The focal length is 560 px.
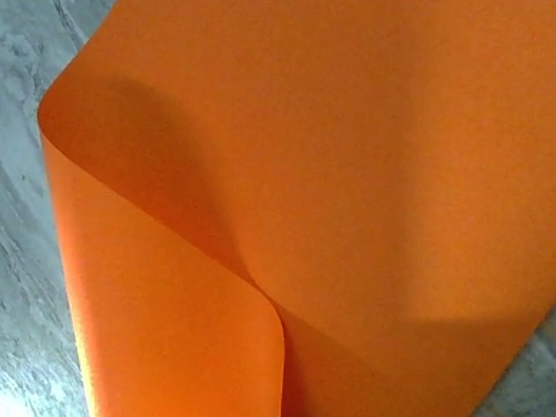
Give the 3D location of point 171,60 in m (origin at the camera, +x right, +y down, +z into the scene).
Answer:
(-0.020, -0.028, 0.109)

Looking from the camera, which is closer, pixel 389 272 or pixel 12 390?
pixel 389 272

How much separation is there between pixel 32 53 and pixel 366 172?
0.309ft

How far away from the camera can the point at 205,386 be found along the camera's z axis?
0.330 feet

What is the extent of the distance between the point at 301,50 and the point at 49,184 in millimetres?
72

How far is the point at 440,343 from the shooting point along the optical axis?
7.8cm

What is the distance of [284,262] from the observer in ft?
0.30

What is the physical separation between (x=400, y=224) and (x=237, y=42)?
44 mm

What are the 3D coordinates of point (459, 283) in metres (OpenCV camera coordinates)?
(0.025, 0.010, 0.077)

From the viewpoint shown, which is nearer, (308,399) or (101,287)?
(308,399)

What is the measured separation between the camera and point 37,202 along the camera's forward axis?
135 millimetres

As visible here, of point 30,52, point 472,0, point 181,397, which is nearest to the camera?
point 472,0

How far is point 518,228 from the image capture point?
73 mm

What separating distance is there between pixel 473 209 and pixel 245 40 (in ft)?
0.16

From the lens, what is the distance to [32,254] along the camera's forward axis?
0.14m

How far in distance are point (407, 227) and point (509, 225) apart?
14 millimetres

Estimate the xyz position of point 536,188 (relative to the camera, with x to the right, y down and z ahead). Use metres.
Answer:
(0.033, -0.003, 0.072)

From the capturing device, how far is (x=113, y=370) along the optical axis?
0.11 meters

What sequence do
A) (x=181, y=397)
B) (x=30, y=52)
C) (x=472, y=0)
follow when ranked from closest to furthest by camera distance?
(x=472, y=0), (x=181, y=397), (x=30, y=52)

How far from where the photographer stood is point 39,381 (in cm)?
13.5

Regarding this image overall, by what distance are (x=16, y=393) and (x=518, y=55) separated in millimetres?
138

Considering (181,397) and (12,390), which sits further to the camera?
(12,390)

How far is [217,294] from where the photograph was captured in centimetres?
10.0
